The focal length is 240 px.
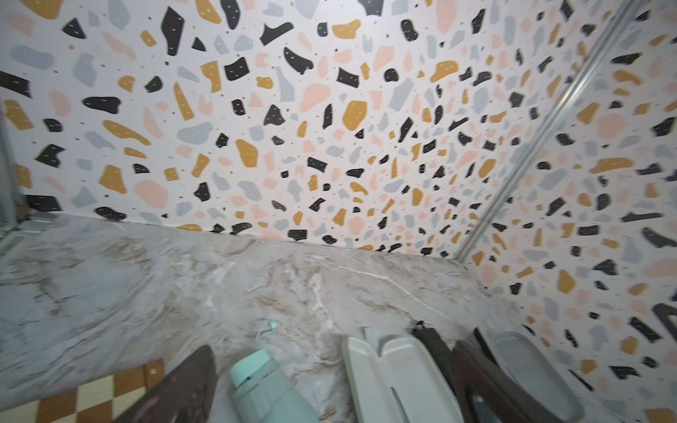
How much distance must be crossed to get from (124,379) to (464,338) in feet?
2.021

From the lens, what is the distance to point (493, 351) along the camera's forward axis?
0.475 m

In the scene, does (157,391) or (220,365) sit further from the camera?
(220,365)

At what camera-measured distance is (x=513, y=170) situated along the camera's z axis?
0.803 m

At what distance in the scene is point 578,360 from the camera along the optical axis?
24.66 inches

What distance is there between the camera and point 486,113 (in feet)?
2.141

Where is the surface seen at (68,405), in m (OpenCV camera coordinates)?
(-0.251, 0.163, 0.223)

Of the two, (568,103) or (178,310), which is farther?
(568,103)

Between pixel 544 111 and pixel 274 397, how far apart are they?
0.969 m

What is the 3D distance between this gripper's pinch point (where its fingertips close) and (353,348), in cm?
34.4

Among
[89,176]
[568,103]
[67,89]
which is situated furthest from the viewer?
[568,103]

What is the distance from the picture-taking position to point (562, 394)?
0.473 meters

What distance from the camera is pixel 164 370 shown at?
0.899ft

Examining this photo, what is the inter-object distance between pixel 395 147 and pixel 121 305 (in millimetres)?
614

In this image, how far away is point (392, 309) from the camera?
0.543 metres

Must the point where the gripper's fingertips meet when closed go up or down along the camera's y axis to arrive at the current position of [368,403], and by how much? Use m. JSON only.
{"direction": "down", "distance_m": 0.201}

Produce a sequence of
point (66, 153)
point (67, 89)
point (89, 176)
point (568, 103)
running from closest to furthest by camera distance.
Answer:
point (67, 89) < point (66, 153) < point (89, 176) < point (568, 103)

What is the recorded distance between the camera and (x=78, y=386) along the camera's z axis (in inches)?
10.16

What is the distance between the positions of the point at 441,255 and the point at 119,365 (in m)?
0.925

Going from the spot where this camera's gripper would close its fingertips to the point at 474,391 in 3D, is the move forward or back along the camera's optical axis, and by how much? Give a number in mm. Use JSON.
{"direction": "back", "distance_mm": 17}

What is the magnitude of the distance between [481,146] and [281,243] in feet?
2.099

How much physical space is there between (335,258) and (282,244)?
14.2 cm

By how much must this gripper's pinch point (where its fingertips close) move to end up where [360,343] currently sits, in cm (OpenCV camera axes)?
(4.6, 14.9, 31.4)

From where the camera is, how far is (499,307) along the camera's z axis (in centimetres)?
73.2

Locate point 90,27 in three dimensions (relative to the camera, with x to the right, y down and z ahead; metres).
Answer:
(-0.353, -0.261, 0.343)

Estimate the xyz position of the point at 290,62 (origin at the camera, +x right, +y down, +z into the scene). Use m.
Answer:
(-0.083, -0.278, 0.449)

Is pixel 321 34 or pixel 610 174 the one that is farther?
pixel 610 174
